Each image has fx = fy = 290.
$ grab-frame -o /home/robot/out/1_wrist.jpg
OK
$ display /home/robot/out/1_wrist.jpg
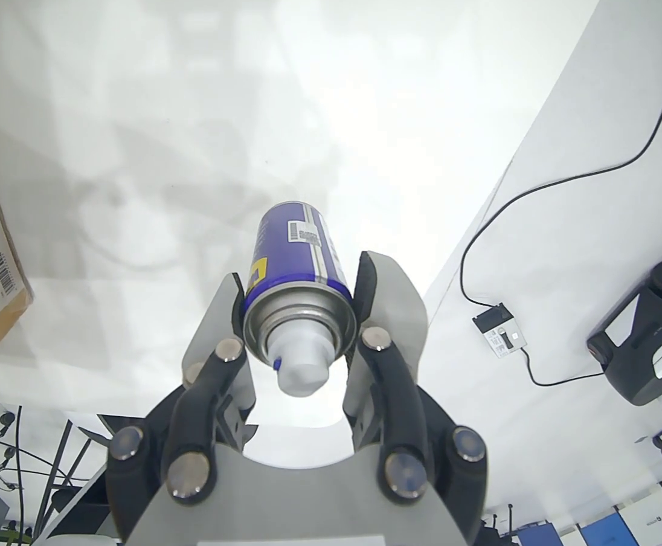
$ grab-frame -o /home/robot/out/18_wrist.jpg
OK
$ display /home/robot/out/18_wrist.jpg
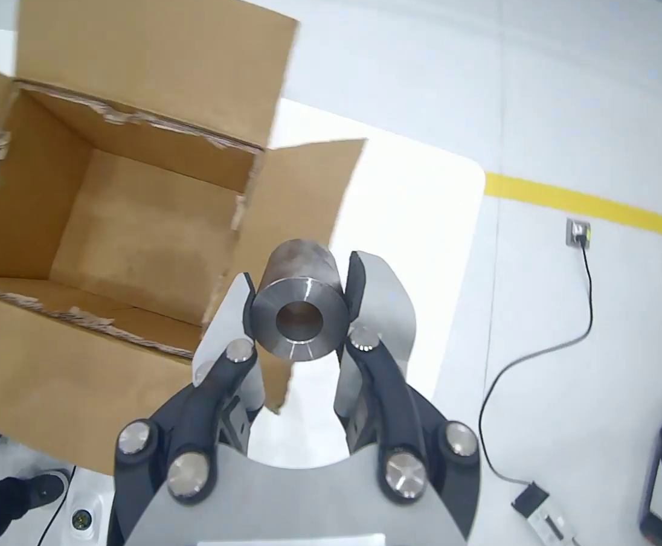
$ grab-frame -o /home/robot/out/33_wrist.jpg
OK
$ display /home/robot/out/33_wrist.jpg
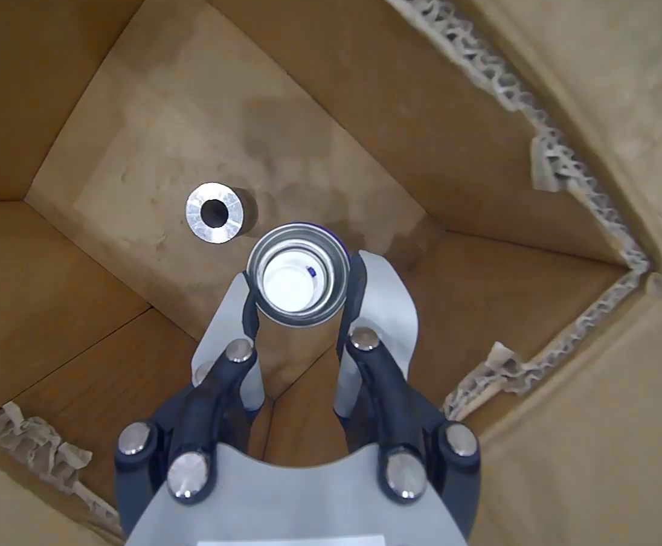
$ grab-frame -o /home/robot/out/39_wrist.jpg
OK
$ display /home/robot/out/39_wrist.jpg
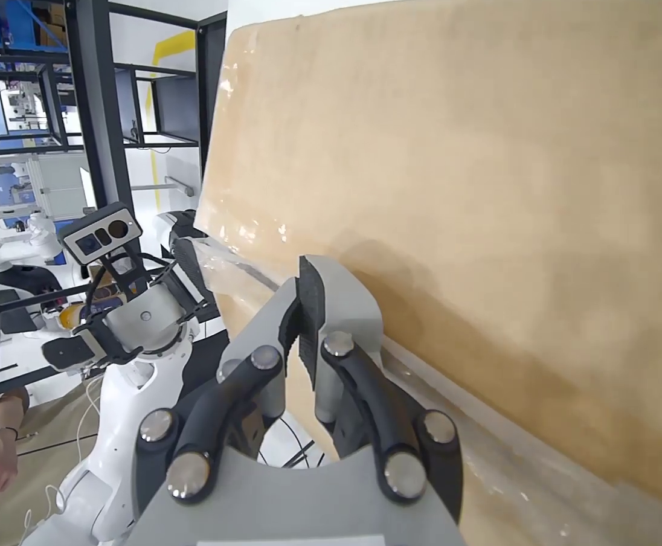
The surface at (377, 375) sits 0.078m from the camera.
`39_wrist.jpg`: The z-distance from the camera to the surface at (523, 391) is 0.093m.
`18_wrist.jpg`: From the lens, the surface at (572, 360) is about 1.126m away.
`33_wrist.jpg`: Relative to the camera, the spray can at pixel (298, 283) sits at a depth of 0.105m.
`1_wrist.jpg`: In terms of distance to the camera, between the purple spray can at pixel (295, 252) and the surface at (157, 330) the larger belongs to the surface at (157, 330).
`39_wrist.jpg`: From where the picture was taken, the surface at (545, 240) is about 0.080m away.
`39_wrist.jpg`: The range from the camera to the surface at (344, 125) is 0.116m.
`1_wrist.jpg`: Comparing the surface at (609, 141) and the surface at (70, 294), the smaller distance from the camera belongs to the surface at (70, 294).
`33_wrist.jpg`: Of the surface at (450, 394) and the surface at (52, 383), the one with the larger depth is the surface at (52, 383).
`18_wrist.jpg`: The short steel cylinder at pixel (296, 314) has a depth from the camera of 0.110m.
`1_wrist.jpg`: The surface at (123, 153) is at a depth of 0.159m.
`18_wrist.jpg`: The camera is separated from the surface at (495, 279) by 1.107m.
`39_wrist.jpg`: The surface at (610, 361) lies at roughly 0.077m from the camera.
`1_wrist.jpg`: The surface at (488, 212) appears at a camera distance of 0.895m.
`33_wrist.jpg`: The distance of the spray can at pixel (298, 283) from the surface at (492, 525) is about 0.117m.
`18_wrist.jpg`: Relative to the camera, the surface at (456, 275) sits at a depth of 0.488m.
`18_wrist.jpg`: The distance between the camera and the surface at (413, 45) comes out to 1.171m.
